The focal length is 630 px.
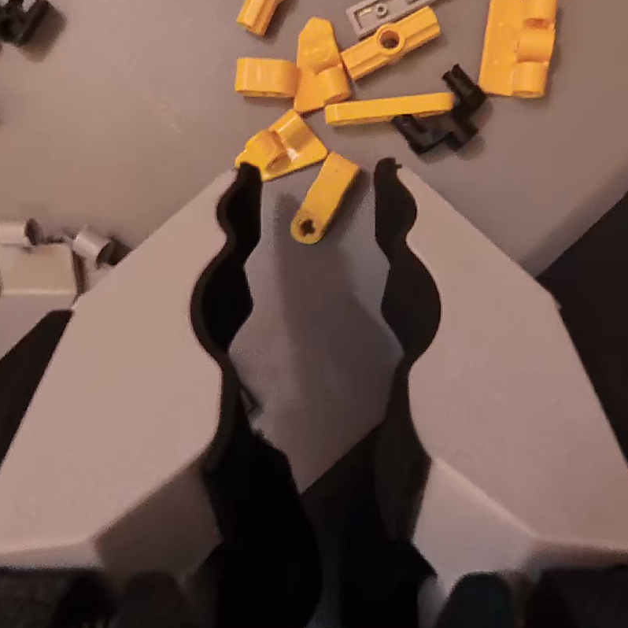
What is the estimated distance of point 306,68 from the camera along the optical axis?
153 millimetres

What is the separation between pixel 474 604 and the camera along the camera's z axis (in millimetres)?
61

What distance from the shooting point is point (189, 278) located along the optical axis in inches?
4.00

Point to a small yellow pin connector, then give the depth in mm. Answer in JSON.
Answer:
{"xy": [323, 197], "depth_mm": 152}

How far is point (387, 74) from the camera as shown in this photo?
0.153 m

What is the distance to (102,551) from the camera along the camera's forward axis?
67 mm
